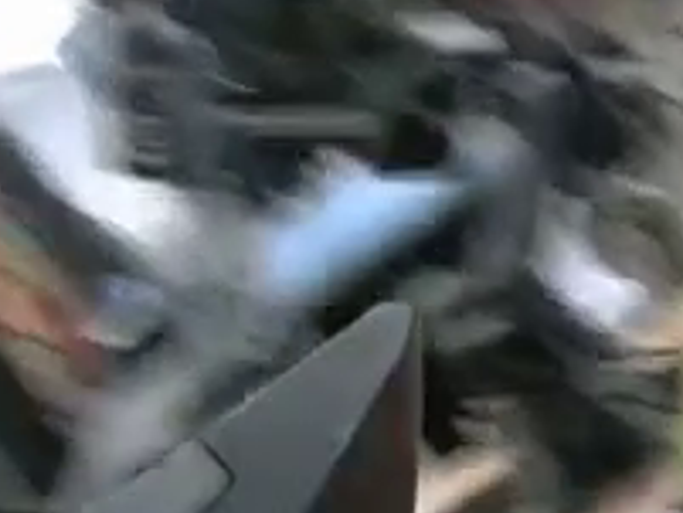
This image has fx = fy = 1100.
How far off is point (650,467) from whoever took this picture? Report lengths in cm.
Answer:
73
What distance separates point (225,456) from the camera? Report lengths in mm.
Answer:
76
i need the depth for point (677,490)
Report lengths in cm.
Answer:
70
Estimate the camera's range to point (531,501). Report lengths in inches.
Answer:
30
